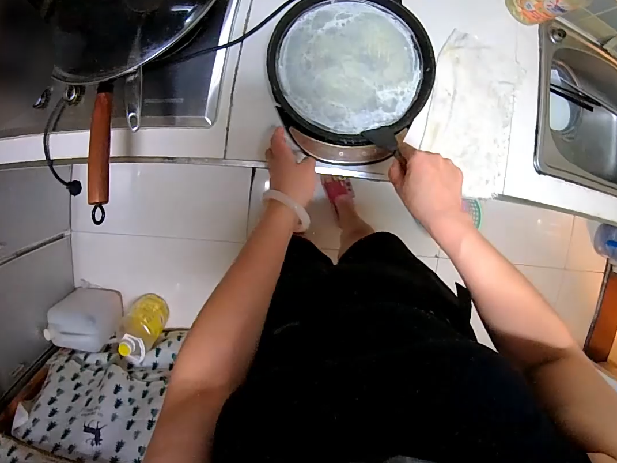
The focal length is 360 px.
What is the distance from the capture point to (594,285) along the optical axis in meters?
1.504

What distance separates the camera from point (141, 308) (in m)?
1.212

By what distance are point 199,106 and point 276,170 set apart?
0.218 m

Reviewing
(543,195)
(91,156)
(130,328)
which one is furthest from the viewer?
(130,328)

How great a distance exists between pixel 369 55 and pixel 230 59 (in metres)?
0.237

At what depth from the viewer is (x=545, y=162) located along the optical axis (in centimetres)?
63.1

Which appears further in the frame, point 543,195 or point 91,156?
point 543,195

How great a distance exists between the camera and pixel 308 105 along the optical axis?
56.3 centimetres

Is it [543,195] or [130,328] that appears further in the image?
[130,328]

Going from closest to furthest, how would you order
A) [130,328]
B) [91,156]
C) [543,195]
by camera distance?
1. [91,156]
2. [543,195]
3. [130,328]

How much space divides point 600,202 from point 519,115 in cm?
35.8

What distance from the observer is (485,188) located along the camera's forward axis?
0.635 m

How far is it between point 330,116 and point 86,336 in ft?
3.534

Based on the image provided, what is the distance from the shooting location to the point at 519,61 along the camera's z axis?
0.585m

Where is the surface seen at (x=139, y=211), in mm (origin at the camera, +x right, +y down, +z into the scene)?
(-770, -99, 1478)

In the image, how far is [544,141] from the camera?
627 millimetres

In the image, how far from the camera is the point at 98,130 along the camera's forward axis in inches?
15.66

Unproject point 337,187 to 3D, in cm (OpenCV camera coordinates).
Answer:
(10.3, -15.8, 127.1)

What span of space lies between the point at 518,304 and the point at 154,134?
591 millimetres

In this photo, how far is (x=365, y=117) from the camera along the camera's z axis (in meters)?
0.572

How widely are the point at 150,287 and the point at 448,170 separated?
1.227 m

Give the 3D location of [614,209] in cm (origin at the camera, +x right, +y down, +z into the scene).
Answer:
(80.9, -8.1, 68.8)
